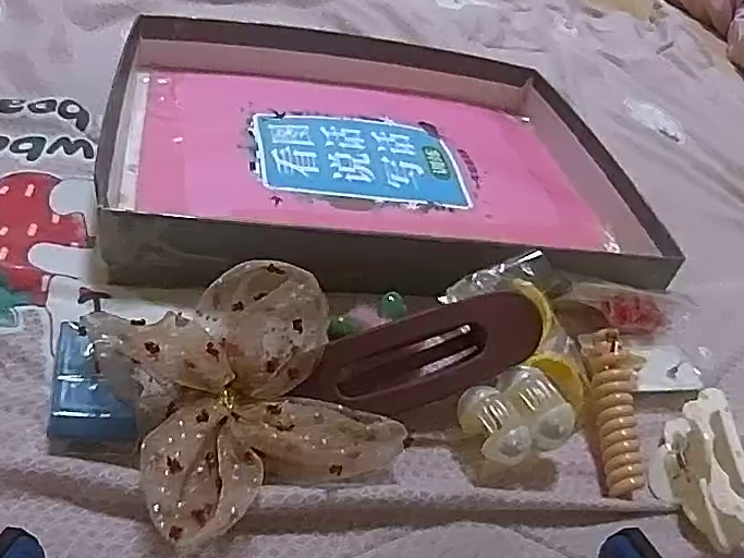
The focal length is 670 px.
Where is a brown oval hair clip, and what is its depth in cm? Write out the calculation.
Pixel: (427, 348)
Opposite edges: (410, 315), (439, 402)
Size in the image = √((439 − 410)² + (402 − 315)²) = 92 px
Physical size ≈ 3.4 cm
Distance from the camera = focal length × physical size ÷ size in the image = 670 × 3.4 ÷ 92 = 24.8 cm
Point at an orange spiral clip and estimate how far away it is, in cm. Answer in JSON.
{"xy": [612, 413], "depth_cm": 26.7}
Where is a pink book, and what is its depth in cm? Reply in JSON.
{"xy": [373, 173], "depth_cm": 37.7}
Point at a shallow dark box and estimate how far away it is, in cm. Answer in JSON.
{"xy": [209, 255], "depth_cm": 27.7}
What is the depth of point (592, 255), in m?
0.309
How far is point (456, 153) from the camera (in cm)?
41.2
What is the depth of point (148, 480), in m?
0.196
